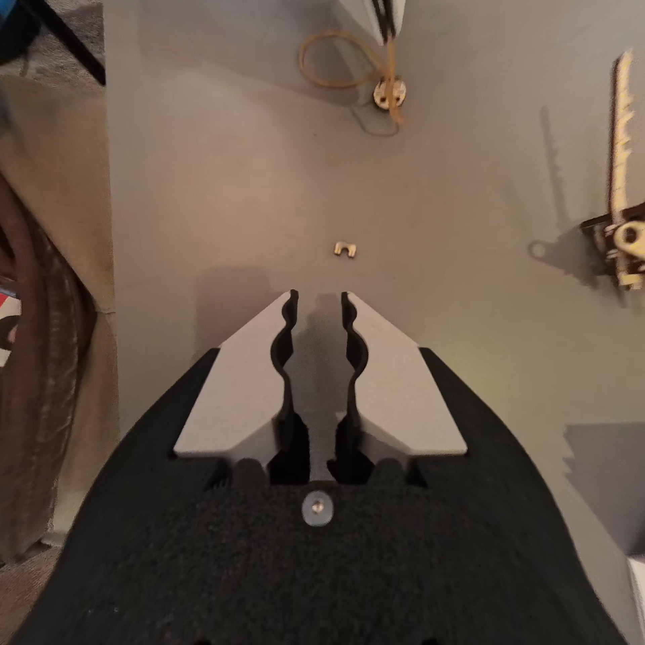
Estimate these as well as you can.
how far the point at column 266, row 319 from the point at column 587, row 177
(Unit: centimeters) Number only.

21.5

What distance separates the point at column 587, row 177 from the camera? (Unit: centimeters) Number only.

16.8

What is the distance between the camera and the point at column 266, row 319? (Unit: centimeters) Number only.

10.9

